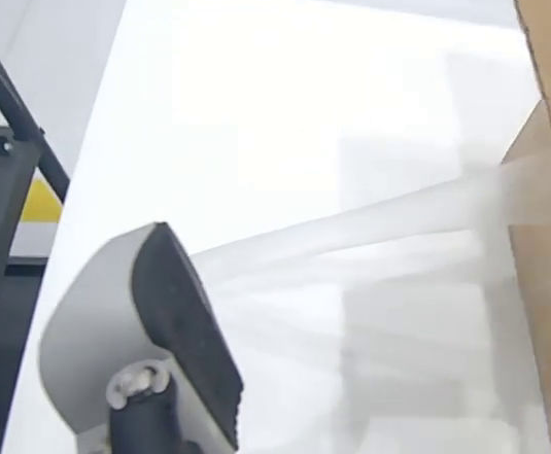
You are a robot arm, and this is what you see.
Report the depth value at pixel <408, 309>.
13.3 inches or so.
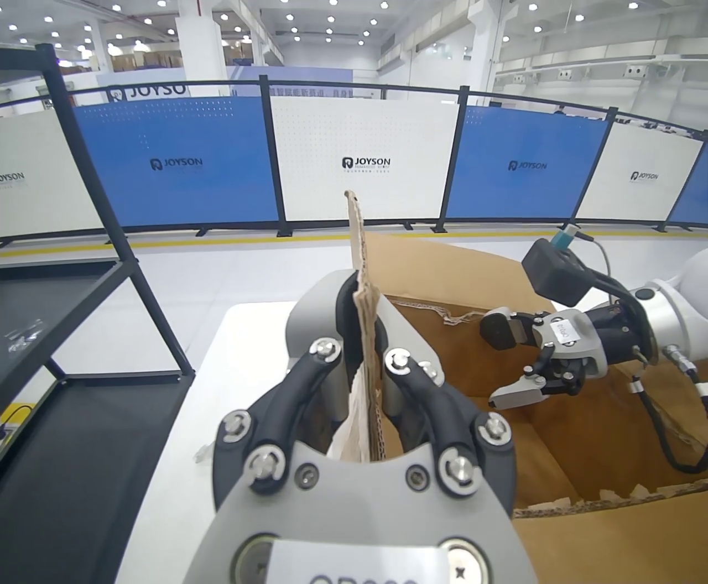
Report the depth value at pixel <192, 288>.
68.2 inches or so.
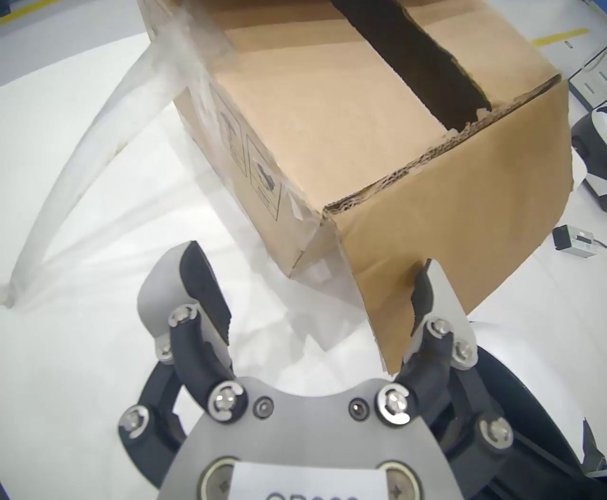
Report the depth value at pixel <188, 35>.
4.2 inches or so.
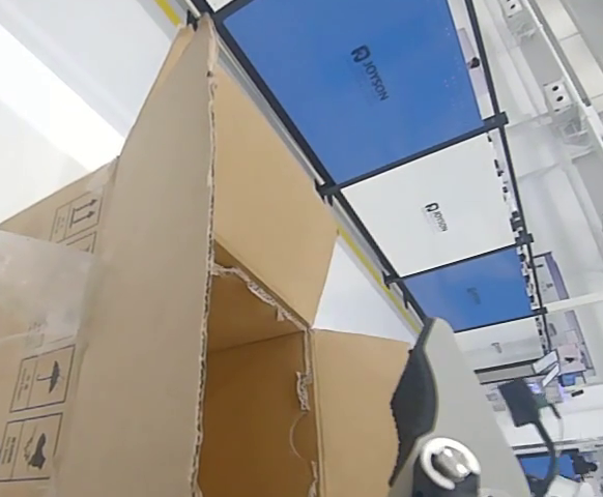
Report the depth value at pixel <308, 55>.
105.9 inches or so.
